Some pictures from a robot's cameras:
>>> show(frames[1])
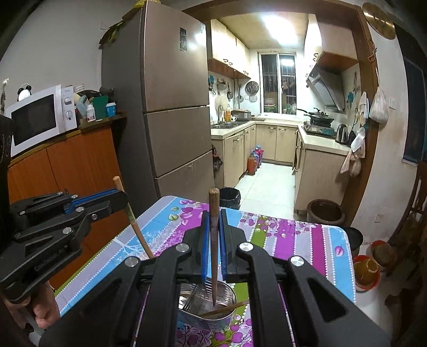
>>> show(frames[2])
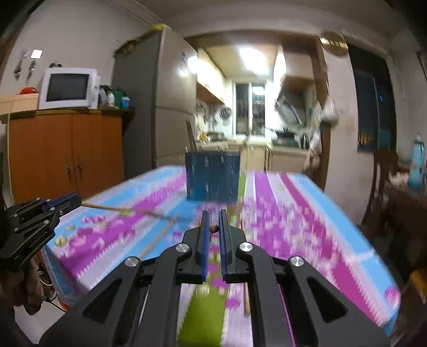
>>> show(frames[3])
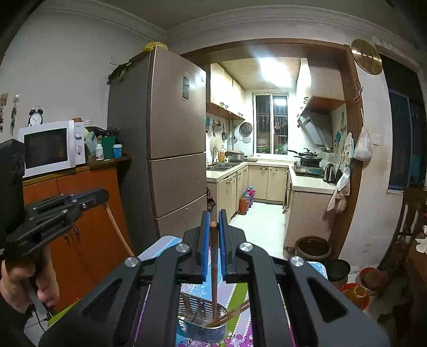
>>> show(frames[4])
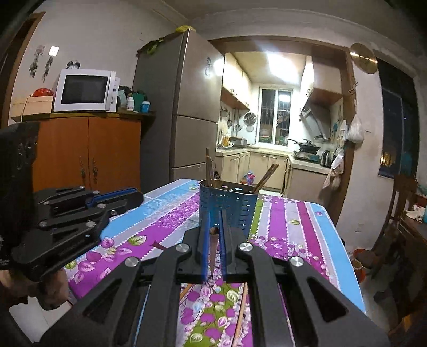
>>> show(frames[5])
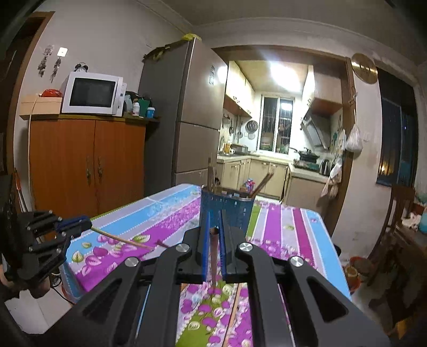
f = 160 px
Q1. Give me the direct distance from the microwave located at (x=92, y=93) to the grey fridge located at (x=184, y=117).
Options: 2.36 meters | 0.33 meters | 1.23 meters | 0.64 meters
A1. 0.64 meters

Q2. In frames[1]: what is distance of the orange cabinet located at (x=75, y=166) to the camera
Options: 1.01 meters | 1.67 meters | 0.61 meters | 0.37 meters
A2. 0.61 meters

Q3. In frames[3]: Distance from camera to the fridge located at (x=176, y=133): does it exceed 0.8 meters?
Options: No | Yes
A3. Yes

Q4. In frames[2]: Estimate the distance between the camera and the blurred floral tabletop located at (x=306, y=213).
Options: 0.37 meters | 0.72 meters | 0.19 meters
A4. 0.37 meters

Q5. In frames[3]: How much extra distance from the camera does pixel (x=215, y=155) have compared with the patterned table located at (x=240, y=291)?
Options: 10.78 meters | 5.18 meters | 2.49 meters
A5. 2.49 meters

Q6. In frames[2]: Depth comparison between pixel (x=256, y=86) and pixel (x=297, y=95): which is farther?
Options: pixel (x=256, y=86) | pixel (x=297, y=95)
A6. pixel (x=256, y=86)

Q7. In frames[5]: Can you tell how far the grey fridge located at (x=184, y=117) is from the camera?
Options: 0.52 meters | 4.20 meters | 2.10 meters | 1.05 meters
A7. 1.05 meters

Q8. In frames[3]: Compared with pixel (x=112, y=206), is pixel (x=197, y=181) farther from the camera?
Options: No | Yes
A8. Yes

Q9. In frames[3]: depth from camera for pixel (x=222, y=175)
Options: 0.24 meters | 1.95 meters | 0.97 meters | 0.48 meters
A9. 1.95 meters

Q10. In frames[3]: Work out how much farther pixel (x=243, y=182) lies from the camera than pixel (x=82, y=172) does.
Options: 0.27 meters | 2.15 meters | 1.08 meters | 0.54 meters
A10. 2.15 meters

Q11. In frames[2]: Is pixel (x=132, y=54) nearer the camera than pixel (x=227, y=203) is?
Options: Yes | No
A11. No

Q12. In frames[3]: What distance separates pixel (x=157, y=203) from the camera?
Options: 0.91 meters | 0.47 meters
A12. 0.91 meters

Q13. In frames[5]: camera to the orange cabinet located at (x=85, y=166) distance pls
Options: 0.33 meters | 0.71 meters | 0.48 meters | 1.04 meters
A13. 0.71 meters

